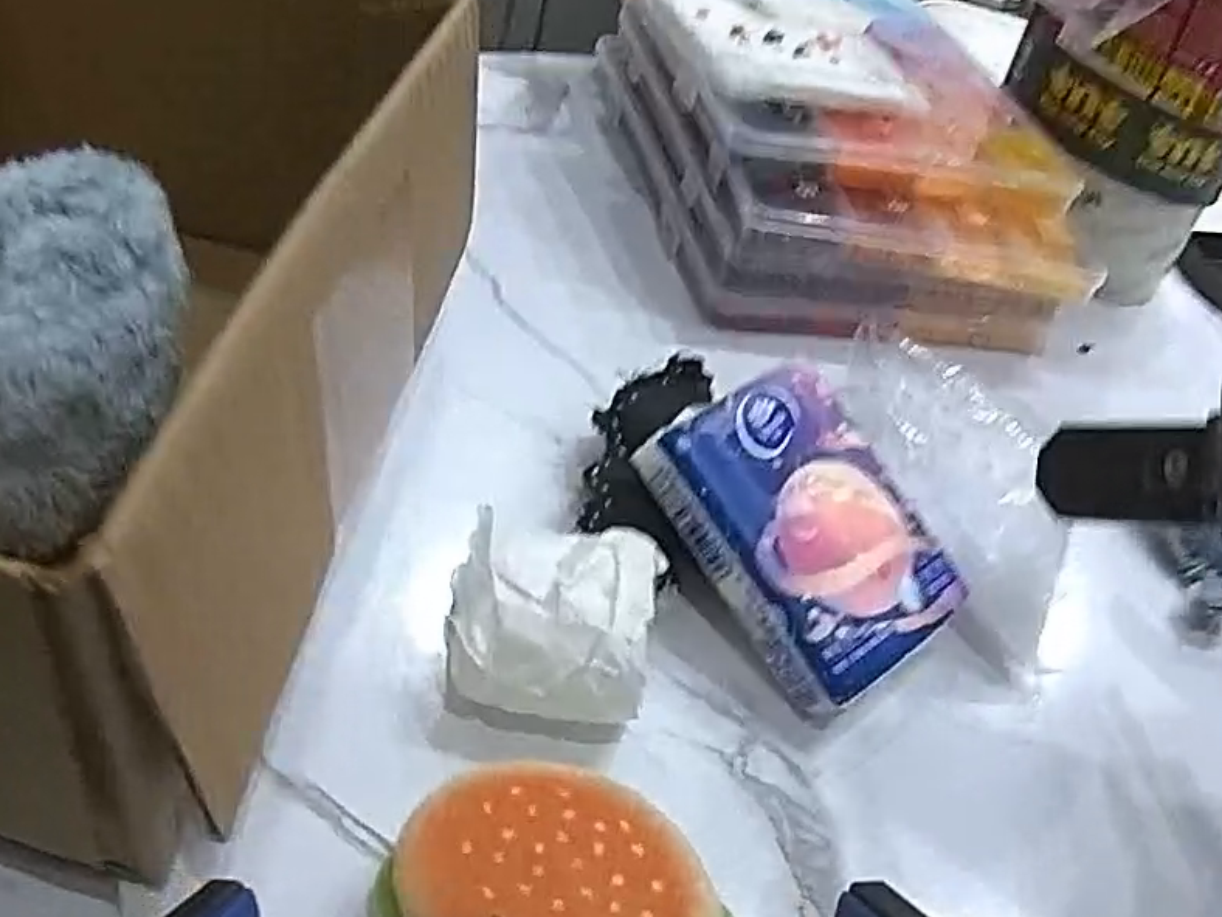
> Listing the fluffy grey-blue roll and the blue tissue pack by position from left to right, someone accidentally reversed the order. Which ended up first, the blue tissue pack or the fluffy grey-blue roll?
the blue tissue pack
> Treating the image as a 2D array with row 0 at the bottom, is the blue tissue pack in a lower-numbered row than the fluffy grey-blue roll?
yes
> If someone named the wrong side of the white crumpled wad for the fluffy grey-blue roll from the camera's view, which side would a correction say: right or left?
left
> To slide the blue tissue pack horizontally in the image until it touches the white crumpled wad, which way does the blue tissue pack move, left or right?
left
